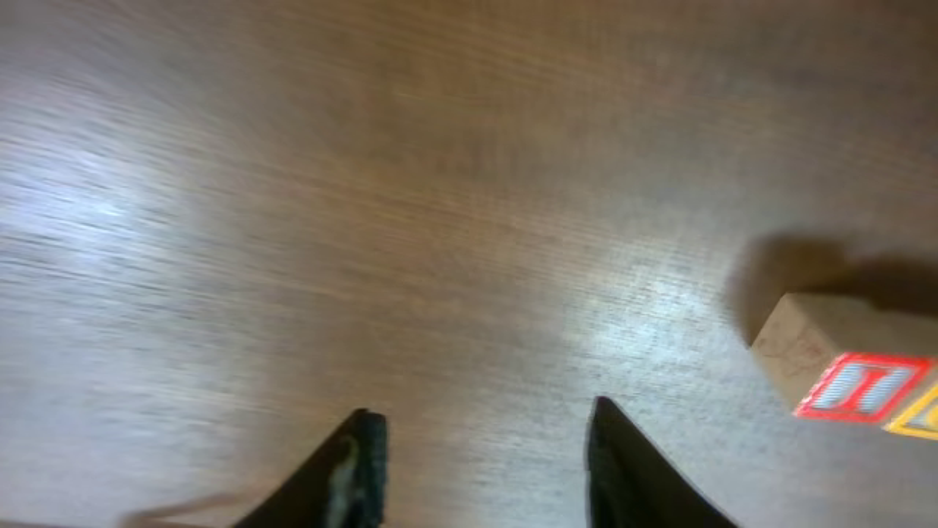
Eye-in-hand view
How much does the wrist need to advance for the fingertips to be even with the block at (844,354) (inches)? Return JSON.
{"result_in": 2}

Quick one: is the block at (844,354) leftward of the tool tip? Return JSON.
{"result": false}

